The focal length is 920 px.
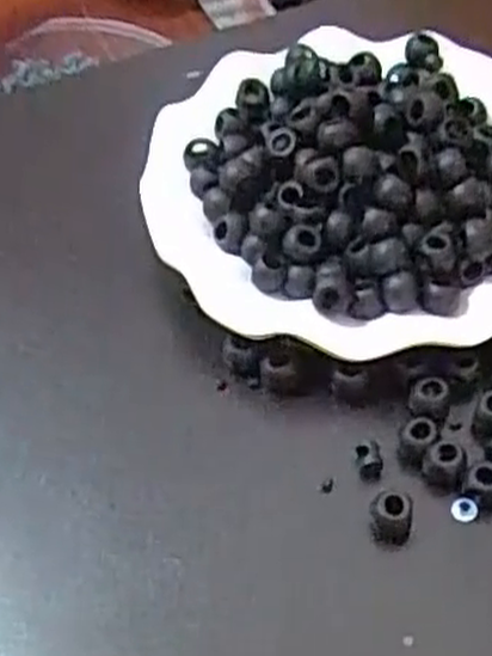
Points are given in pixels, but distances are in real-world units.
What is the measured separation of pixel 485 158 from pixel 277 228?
0.292ft

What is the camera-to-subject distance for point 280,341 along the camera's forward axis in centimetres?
34.4

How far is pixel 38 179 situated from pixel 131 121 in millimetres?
52

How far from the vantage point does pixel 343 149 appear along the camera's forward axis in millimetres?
367

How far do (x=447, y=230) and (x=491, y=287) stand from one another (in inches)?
1.10

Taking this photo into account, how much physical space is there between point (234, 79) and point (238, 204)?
0.072m

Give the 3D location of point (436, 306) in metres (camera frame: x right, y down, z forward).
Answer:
(0.074, -0.008, 0.353)

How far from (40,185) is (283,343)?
0.470ft

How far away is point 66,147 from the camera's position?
16.43 inches

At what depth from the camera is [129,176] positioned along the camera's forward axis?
39.8cm

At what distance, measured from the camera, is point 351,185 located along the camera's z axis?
364 mm

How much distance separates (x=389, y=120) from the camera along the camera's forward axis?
374mm

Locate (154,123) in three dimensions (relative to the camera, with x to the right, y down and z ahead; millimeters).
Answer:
(-37, -83, 398)

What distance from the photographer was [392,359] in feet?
1.110

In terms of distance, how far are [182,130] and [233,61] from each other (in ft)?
0.158

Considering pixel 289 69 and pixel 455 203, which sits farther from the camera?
pixel 289 69

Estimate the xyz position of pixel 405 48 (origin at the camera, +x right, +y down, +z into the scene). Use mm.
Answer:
(72, -124, 428)

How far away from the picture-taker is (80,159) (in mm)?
411

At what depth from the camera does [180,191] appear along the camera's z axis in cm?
40.3
